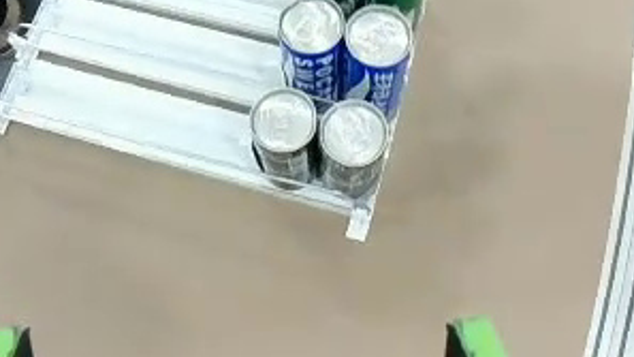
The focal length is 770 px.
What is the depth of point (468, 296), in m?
0.638
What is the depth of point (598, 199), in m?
0.655
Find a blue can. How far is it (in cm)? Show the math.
Pixel: (378, 39)
Edge pixels: (347, 59), (409, 62)
Apparent size = √((409 - 347)² + (62 - 59)²) = 62 px
True size ≈ 4.7 cm
Distance = focal length × true size / apparent size = 770 × 4.7 / 62 = 58.4 cm
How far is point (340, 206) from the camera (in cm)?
66.9
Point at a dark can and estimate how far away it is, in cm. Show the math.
Pixel: (355, 135)
Edge pixels: (321, 149), (385, 149)
Apparent size = 385 - 321 = 64 px
True size ≈ 4.8 cm
Distance = focal length × true size / apparent size = 770 × 4.8 / 64 = 57.8 cm
